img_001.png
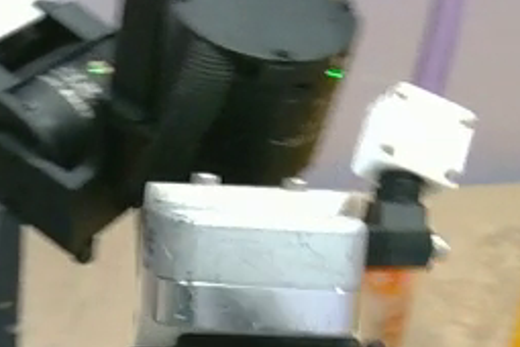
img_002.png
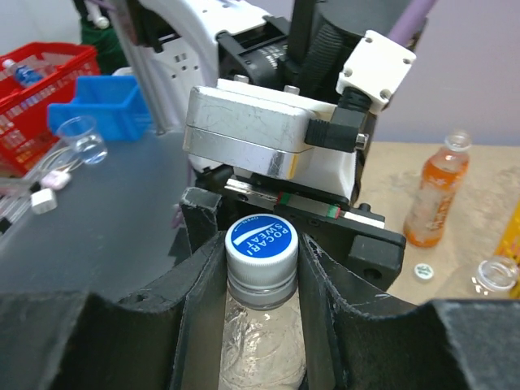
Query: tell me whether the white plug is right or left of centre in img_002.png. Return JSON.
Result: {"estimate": "left"}
